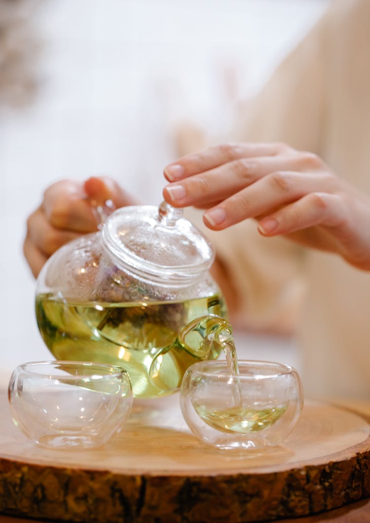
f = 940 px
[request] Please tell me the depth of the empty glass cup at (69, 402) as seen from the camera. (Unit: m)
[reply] 0.545 m
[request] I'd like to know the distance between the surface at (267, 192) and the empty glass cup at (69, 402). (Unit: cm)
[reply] 19.3 cm
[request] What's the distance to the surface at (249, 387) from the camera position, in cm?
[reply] 54.5 cm
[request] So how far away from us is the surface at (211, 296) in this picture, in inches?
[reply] 24.6 in
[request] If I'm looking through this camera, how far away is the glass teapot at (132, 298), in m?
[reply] 0.589 m
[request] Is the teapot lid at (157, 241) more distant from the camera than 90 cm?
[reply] no
